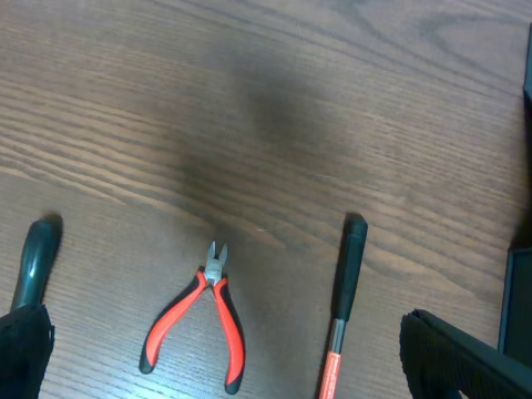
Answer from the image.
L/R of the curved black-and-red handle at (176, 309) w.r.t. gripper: left
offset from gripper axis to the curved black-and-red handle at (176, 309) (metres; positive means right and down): [-0.038, 0.120]
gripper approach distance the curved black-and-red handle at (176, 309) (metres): 0.134
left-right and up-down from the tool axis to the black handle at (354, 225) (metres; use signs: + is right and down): [0.103, 0.076]
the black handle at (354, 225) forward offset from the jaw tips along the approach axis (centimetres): 18.4
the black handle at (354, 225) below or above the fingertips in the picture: above
